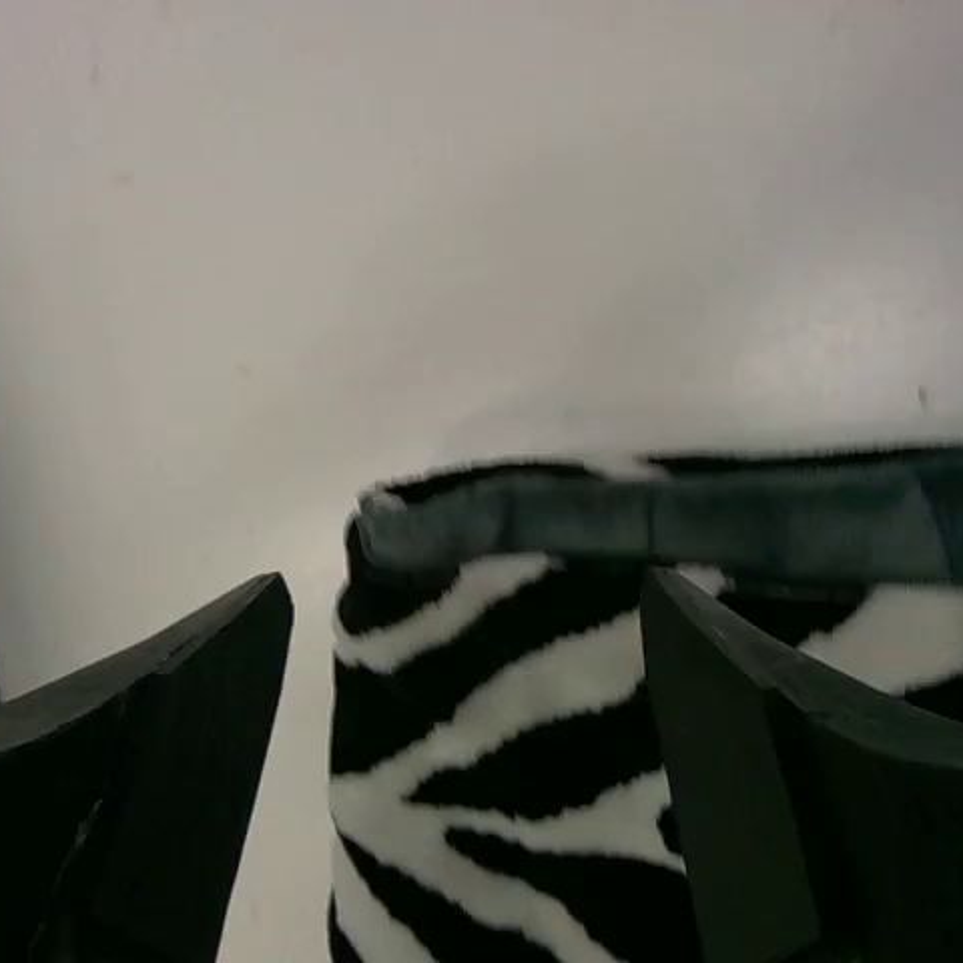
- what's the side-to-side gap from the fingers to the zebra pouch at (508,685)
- Roughly 1.1 cm right.
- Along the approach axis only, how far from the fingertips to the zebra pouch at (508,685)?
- 2.7 cm or so.
